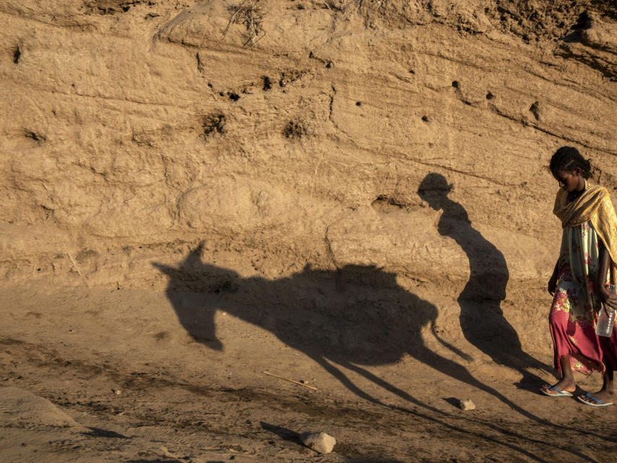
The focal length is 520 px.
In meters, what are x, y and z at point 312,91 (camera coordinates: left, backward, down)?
(-0.03, -4.25, -1.13)

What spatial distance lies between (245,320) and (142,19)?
2621 mm

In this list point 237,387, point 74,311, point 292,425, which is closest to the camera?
point 292,425

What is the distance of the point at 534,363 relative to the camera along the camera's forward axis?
157 inches

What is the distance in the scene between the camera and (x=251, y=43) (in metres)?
4.25

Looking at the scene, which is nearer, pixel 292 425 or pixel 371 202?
pixel 292 425

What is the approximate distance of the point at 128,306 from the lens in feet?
13.2

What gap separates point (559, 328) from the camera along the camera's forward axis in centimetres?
347

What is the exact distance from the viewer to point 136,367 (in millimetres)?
3252

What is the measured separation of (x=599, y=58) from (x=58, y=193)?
4.51 meters

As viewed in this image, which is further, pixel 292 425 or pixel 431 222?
pixel 431 222

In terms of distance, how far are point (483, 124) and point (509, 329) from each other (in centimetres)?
171

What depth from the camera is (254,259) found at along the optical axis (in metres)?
4.28

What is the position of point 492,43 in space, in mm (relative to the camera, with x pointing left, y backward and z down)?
(-1491, -4213, -1522)

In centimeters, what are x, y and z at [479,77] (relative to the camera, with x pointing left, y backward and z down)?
(-141, -429, -127)

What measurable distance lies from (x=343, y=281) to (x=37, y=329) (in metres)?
2.24

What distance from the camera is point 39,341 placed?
3.45 metres

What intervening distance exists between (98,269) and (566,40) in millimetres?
4194

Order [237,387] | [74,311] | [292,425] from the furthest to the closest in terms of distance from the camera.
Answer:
[74,311]
[237,387]
[292,425]

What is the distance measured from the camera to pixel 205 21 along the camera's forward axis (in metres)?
4.22

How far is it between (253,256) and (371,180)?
1155mm

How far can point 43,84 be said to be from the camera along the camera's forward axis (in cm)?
426
